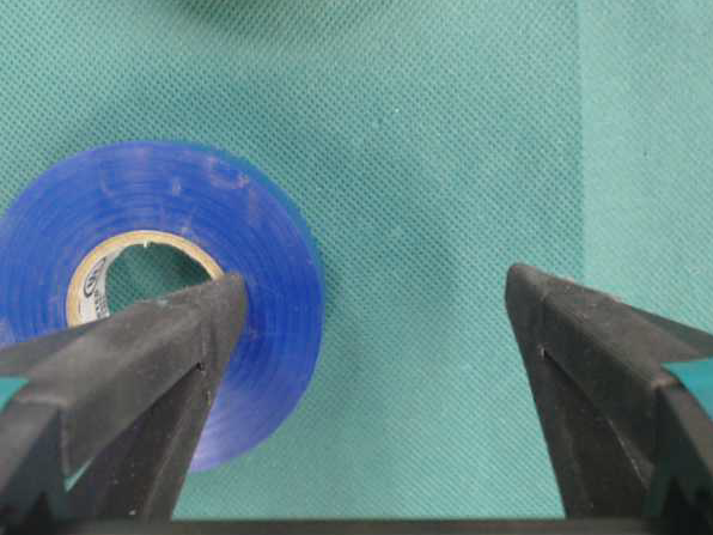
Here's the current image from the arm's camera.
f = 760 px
Prompt: Let me know the depth of pixel (473, 362). Use cm. No need to be exact.
Response: 19

Prompt: In this picture, how far from the camera is pixel (475, 443), in cm? No need to be exact.
Response: 19

Prompt: Can you tell how far pixel (358, 2) is from the camera, in cm? No need to be exact.
Response: 17

Prompt: Is pixel (93, 426) more remote from the camera than pixel (671, 131)? Write 1 for yes and 0 for no.
Response: 0

